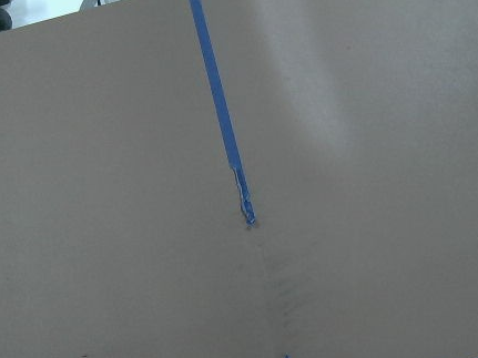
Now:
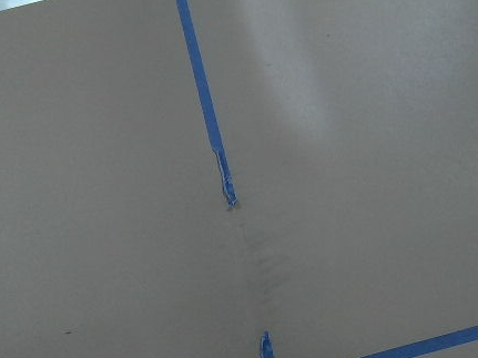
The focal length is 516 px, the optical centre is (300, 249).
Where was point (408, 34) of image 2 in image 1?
[431, 45]
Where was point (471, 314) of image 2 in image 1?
out of view
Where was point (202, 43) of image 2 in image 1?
[219, 58]
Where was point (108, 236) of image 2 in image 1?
[125, 257]
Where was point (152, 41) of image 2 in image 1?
[169, 56]
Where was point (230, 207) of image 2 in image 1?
[248, 227]
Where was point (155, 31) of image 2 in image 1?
[172, 46]
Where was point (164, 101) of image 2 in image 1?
[181, 117]
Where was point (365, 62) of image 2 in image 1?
[387, 75]
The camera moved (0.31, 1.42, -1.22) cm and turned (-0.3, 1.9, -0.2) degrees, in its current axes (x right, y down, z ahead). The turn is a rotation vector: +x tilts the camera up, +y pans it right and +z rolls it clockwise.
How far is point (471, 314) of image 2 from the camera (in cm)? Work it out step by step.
Match in image 1: out of view, so can't triangulate
Depth by eye: about 39.1 cm
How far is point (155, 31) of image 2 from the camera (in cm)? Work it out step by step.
Match in image 1: (172, 46)
Lens distortion: small
With the camera's turn undone = (172, 46) rotated by (0.3, -1.9, 0.2) degrees = (154, 41)
Parallax in y = 41 - 31 = 10 px
Pixels from centre = 41 - 249 = -208 px
Depth = (focal length * move down - pixels from centre * move ahead) / parallax = (516 * 1.42 - (-208) * (-1.22)) / 10 = (732.72 - 253.76) / 10 = 478.96 / 10 = 47.9 cm
